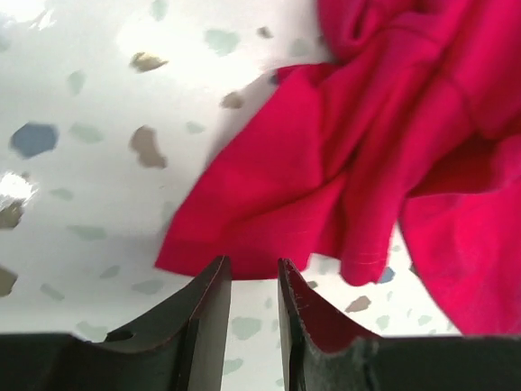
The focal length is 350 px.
How much left-right adjustment before the fingers are lined up with the red cloth at [425, 131]?
a: left: 7.3 cm
b: right: 7.3 cm
Answer: b
What forward distance along the gripper's pointing direction separates the fingertips from the red cloth at [425, 131]?
a: 4.0 cm
b: 8.4 cm
Answer: a
